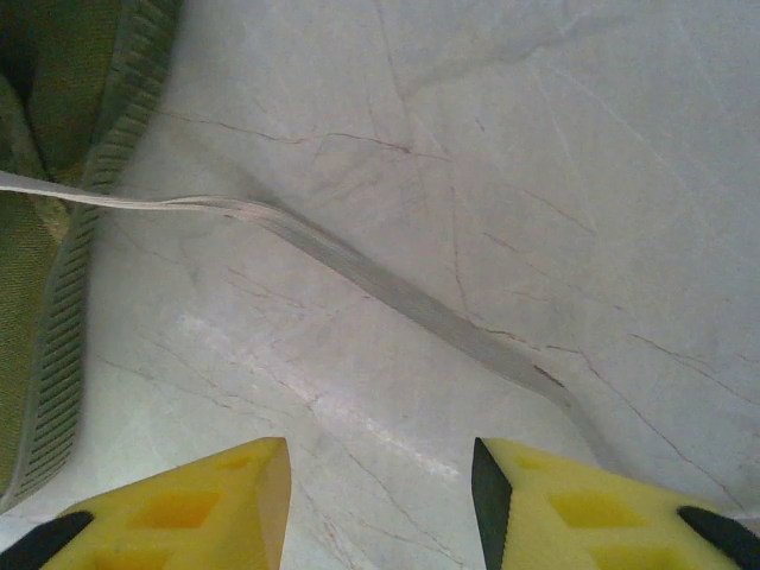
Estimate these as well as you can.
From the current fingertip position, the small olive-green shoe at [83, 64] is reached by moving 8 centimeters to the left, 7 centimeters up and 7 centimeters forward.
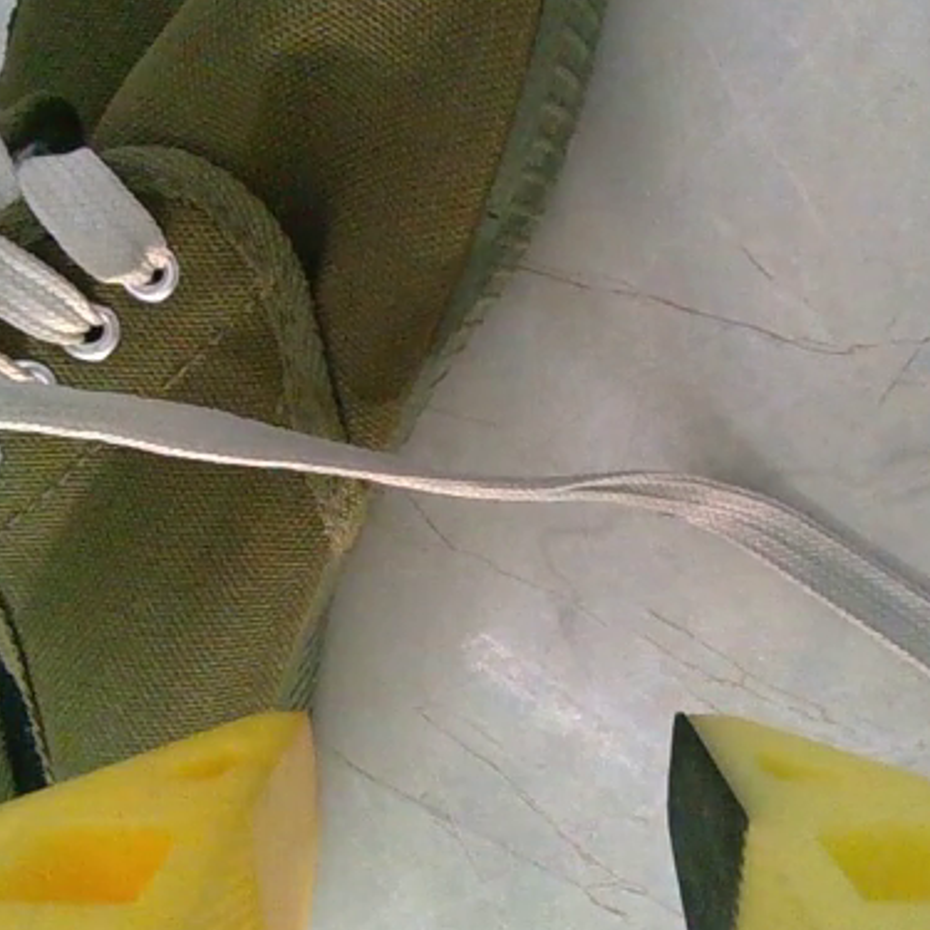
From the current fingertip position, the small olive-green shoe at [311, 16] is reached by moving 2 centimeters to the left, 6 centimeters up and 7 centimeters forward.
